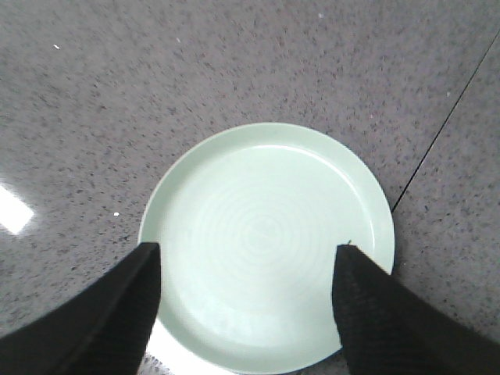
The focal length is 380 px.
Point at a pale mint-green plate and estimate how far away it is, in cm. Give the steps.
Location: (251, 214)
Opposite edges: (193, 351), (332, 139)
Apparent size = √((332 − 193)² + (351 − 139)²) = 254 px
Actual size ≈ 19.2 cm
Depth = focal length × actual size ÷ apparent size = 380 × 19.2 ÷ 254 = 28.7 cm
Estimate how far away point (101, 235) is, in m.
0.33
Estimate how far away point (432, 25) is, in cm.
38.3
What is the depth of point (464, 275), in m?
0.28
